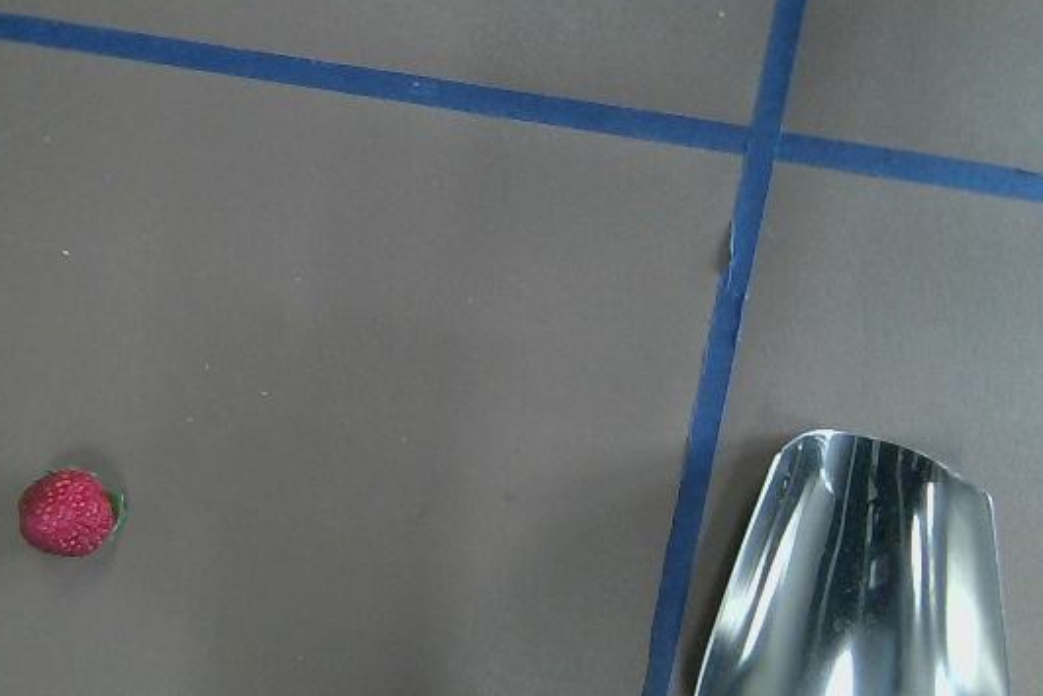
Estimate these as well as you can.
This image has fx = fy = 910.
1. The strawberry seen at (69, 514) never gets reached by a sideways scan starting at the image centre if the scan goes which way, left or right?
1) left 2) right
2
2. If the hand sits mid-frame, which side of it, left or right, has less room to spare because of the strawberry seen at (69, 514)?
1) right 2) left
2
